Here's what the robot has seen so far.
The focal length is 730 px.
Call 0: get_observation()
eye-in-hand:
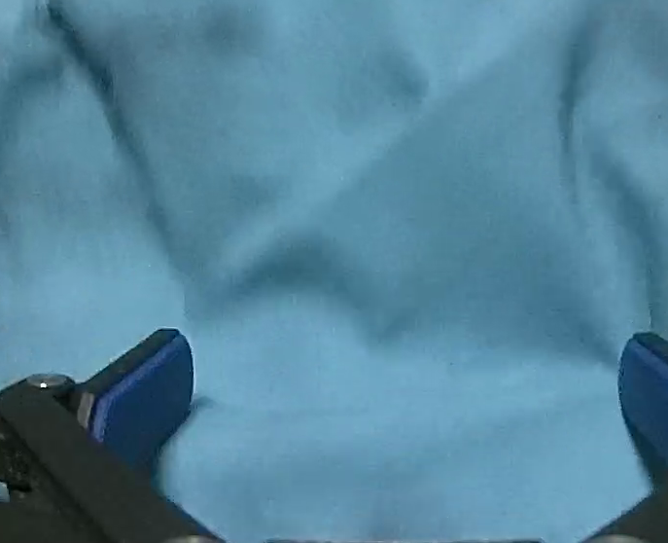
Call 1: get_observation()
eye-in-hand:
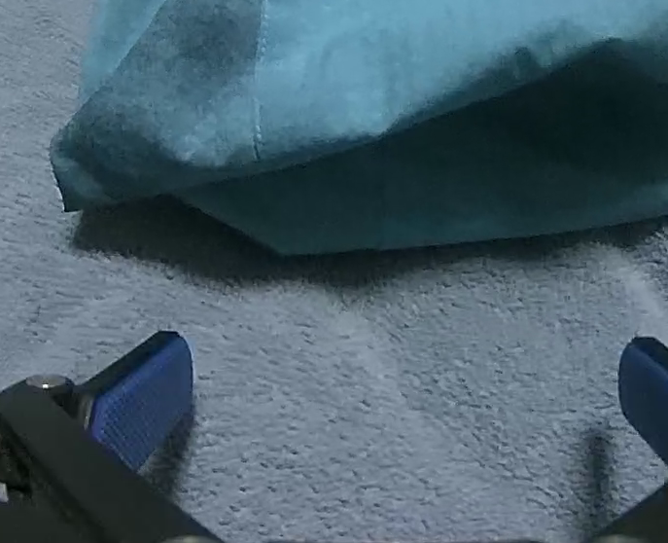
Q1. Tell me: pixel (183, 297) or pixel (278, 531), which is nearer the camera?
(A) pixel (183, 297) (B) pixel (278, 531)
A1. B

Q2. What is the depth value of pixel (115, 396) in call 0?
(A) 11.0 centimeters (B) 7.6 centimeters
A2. A

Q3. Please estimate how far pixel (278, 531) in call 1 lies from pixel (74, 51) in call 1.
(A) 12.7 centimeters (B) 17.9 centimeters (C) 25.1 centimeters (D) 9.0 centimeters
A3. B

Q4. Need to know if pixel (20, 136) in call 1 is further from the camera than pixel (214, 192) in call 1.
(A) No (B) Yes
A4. B

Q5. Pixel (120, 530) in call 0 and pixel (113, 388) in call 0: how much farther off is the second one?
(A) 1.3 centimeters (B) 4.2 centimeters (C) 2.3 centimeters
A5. B

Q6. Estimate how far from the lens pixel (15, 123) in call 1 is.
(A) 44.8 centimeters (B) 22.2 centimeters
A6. B

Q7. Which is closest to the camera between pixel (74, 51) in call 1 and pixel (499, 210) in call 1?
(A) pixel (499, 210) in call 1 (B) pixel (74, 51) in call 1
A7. A

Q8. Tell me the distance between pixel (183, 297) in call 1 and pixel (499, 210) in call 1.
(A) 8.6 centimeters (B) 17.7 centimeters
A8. A

